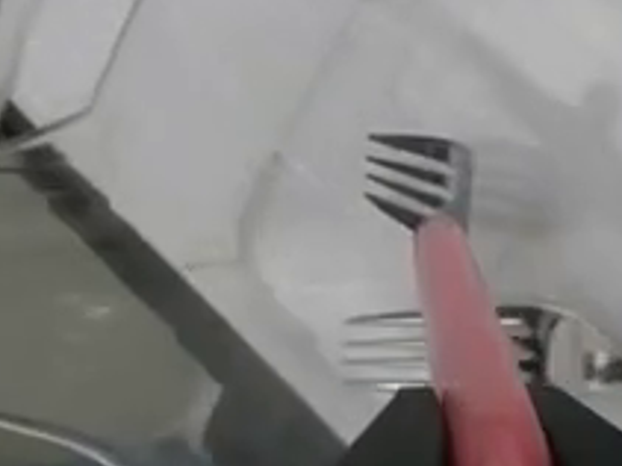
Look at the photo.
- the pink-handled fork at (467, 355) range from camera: 0.107 meters
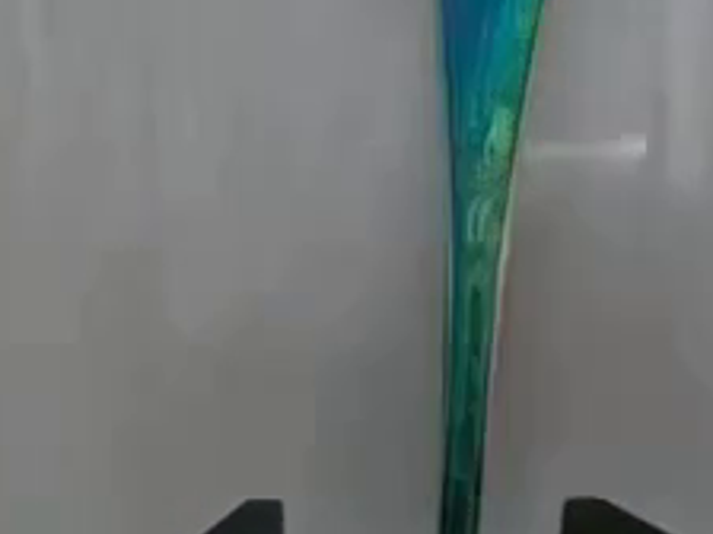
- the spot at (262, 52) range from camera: 0.148 meters
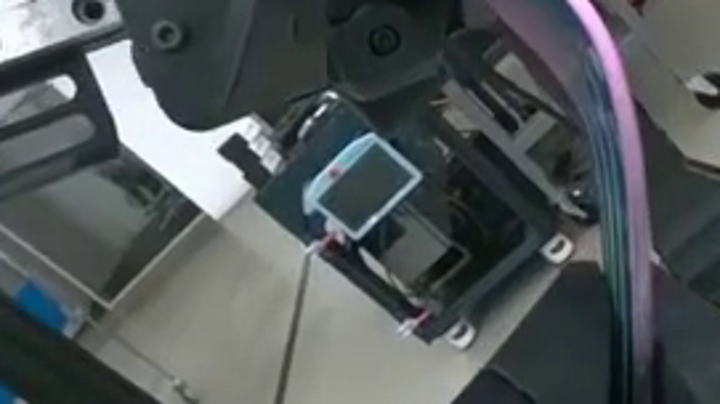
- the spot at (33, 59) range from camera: 0.176 meters
